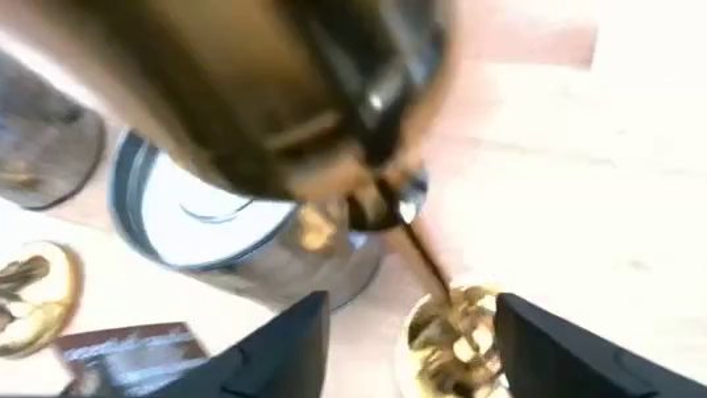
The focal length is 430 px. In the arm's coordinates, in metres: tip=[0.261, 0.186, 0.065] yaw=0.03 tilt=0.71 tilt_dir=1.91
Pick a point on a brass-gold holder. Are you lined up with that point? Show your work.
Brass-gold holder: at (465, 363)
Spot straight below the gripper: (448, 333)
Offset right in the picture ≈ 0.007 m
Offset up in the picture ≈ -0.013 m
Picture right, in the arm's axes = (cos(yaw), sin(yaw)) = (cos(0.03), sin(0.03)) = (1.000, 0.030)
Picture up, in the arm's axes = (-sin(yaw), cos(yaw)) = (-0.030, 1.000)
Move = offset right × picture right + offset up × picture up = 0.007 × (1.000, 0.030) + (-0.013) × (-0.030, 1.000) = (0.007, -0.013) m
Goal = tip + move = (0.261, 0.186) + (0.007, -0.013) = (0.268, 0.173) m
Distance to move = √(0.007² + (-0.013)²) = 0.015 m
Lined up (within 0.02 m)? 0.015 < 0.02, so yes
